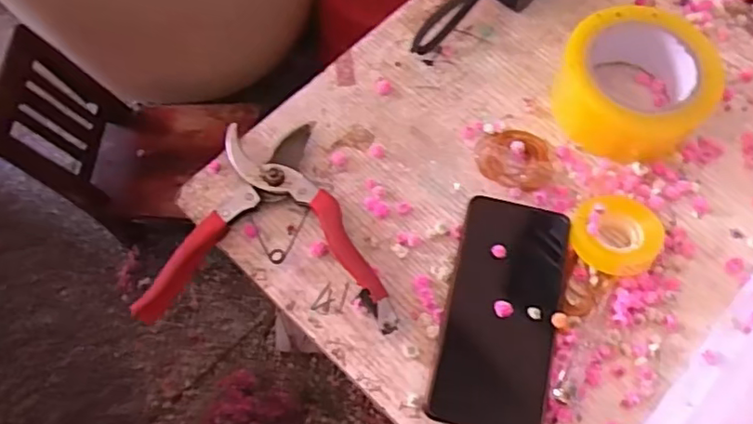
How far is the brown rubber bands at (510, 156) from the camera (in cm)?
46.5
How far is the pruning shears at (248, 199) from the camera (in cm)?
44.1
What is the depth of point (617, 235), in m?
0.420
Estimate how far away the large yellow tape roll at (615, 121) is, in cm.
46.9
